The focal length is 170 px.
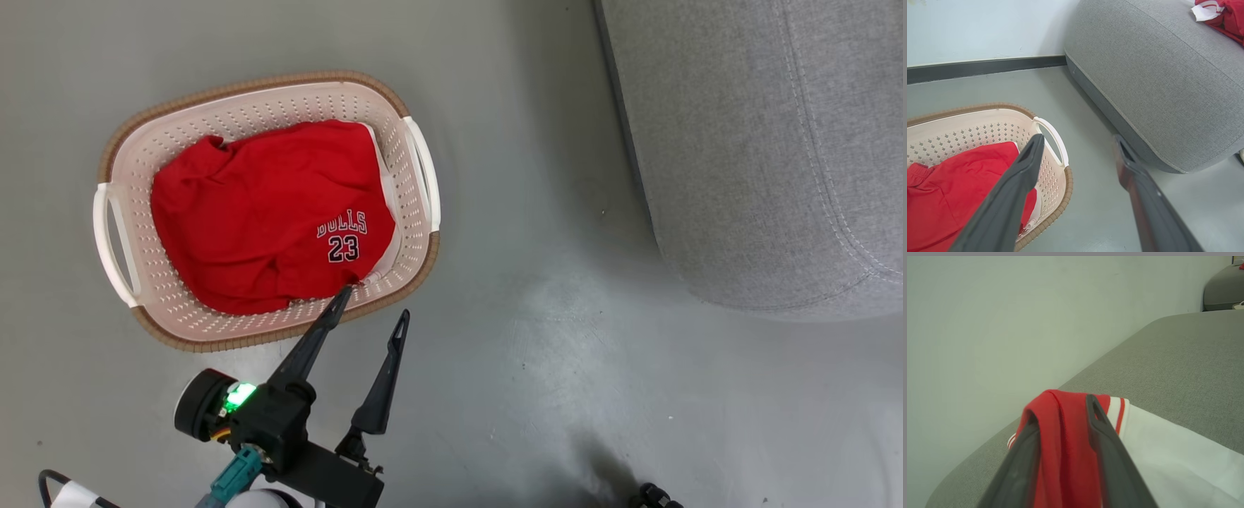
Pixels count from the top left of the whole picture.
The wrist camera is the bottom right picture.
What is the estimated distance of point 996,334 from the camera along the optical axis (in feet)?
1.247

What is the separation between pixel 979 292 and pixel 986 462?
1.053ft

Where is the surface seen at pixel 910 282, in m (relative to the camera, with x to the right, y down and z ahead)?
(-0.274, -0.166, 0.280)

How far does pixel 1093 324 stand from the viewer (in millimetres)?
534

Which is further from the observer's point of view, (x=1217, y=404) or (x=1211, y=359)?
(x=1211, y=359)

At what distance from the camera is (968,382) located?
0.364 meters

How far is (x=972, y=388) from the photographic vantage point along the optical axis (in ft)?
1.219

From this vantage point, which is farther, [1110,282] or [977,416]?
[1110,282]

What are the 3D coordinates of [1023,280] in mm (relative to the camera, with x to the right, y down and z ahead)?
(-113, -225, 392)

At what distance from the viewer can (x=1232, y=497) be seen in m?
0.148

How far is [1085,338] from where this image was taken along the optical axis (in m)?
0.529

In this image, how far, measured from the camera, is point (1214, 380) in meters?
0.285

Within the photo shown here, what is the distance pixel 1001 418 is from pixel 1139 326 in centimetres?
57.7

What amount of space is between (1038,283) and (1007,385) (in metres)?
0.249

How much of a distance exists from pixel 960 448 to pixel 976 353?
0.222 m

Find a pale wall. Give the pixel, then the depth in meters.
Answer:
(956, 325), 0.332 meters

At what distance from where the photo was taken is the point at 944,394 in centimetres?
34.1

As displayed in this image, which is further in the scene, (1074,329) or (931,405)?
(1074,329)
